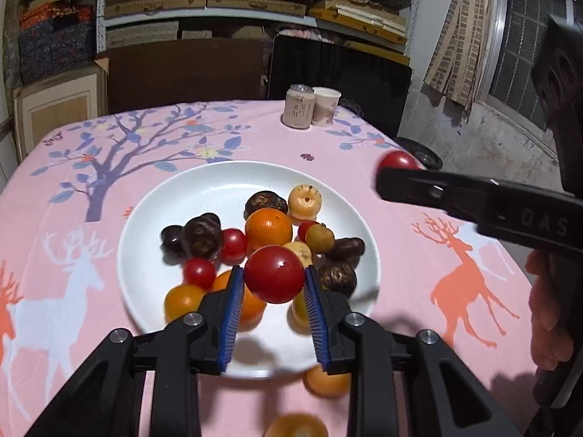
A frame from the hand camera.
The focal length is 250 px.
- Is the breadth of the red cherry tomato at [273, 271] smaller than 1 centimeter? Yes or no?
- no
- Can you tell how far the plate at [273, 349] is from the camera? Use cm. Tell me briefly.
- It's 17.9 centimeters away.
